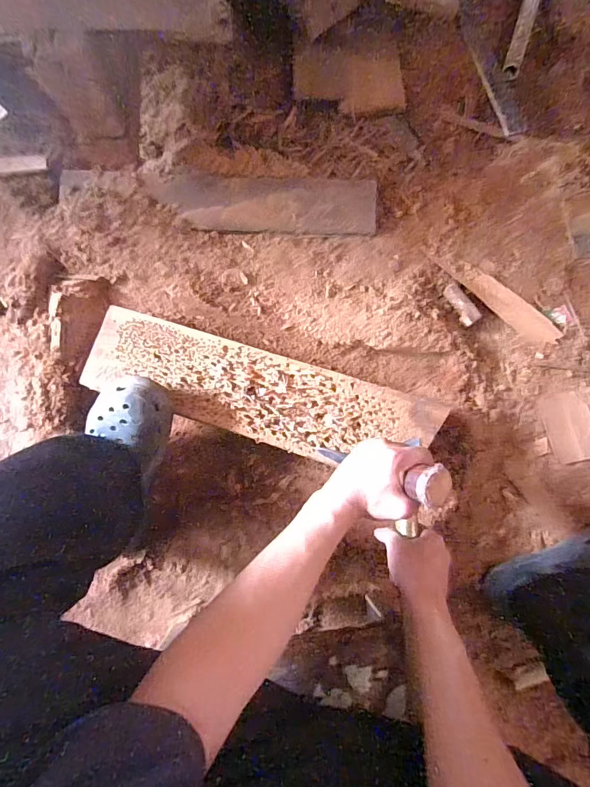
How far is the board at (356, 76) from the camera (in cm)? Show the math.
Edges: (292, 81), (403, 80)
Physical size ≈ 18.2 cm
Size in pixels = √((403 − 292)² + (81 − 80)²) = 111 px
Focal length ≈ 420 px
Distance = focal length × physical size / size in pixels = 420 × 18.2 / 111 = 68.9 cm
